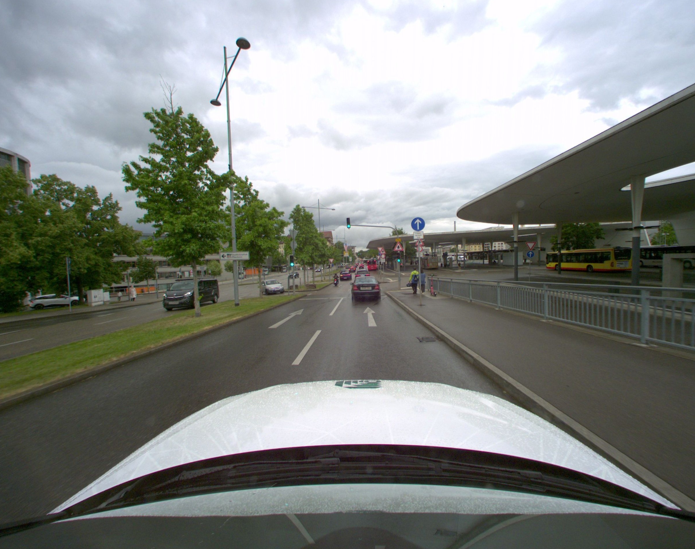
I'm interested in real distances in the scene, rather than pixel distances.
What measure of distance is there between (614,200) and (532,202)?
7.97 metres

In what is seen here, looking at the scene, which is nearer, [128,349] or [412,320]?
[128,349]

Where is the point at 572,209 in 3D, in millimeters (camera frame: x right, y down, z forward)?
(20777, -5966, 25383)

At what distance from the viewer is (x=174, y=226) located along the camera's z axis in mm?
9448

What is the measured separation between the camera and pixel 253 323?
9576 millimetres

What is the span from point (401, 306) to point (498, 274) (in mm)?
31923

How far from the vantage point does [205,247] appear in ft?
34.6

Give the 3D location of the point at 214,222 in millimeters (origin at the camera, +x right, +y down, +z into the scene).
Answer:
(-4493, -1722, 9605)

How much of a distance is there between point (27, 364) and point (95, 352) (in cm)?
101

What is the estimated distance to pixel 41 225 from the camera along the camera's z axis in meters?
25.2

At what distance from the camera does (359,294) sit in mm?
15166

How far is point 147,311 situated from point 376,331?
19.1 metres

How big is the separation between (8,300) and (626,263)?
64.2 m

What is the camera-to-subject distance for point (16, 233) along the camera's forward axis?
65.2 ft

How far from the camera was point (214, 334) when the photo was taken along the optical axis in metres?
7.76

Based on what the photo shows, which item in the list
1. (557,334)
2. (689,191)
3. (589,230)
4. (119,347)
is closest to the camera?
(557,334)

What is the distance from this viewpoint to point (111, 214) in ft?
91.9

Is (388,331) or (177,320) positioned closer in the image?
(388,331)

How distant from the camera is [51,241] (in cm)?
1997

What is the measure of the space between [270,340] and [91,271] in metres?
28.7

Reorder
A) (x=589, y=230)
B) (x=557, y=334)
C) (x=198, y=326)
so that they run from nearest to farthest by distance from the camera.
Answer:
(x=557, y=334) < (x=198, y=326) < (x=589, y=230)

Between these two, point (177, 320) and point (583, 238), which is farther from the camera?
point (583, 238)

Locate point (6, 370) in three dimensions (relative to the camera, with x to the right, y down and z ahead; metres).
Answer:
(-5.96, 1.65, 5.06)
